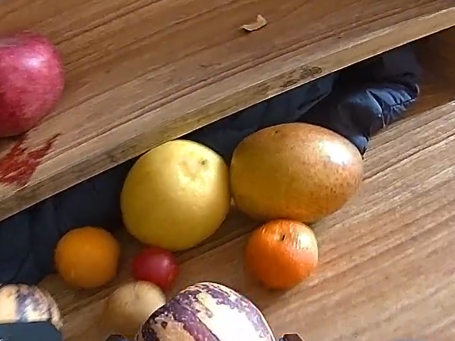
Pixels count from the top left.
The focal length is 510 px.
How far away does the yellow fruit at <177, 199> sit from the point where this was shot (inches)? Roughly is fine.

~10 in

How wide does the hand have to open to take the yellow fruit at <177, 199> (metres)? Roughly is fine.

~0.05 m

